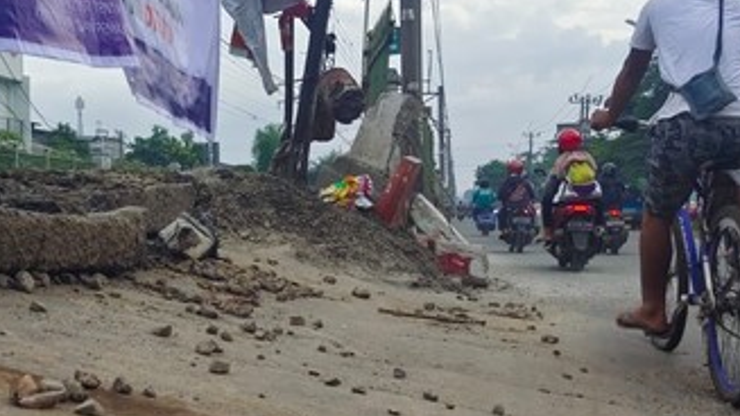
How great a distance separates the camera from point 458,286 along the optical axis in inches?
322

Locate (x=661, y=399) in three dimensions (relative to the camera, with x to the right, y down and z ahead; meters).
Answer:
(1.05, 0.69, 4.13)

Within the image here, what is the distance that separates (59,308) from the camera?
375 centimetres

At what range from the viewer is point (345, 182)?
390 inches

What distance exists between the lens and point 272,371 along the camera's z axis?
3.53 metres

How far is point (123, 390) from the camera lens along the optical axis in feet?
9.05

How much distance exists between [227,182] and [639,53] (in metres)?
4.20

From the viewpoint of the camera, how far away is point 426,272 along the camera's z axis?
8.22 metres

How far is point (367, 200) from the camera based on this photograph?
9.51 m

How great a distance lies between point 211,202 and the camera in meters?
7.58

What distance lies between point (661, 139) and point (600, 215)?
21.6 feet

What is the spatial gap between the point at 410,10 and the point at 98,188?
1272cm

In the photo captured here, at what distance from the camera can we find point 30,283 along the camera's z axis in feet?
12.7

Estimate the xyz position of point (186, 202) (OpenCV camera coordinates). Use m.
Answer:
(-1.14, -0.03, 7.04)

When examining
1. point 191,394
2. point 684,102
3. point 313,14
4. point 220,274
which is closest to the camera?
point 191,394

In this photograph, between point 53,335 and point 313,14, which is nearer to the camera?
point 53,335

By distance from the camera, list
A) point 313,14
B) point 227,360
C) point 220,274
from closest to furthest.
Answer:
point 227,360 < point 220,274 < point 313,14

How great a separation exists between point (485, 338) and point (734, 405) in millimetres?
1451

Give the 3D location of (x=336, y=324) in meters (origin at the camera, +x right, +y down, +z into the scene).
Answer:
(-0.15, 0.51, 4.97)

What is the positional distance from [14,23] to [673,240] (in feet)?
9.15

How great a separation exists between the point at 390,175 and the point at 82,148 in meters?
39.0

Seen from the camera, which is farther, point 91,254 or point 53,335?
point 91,254
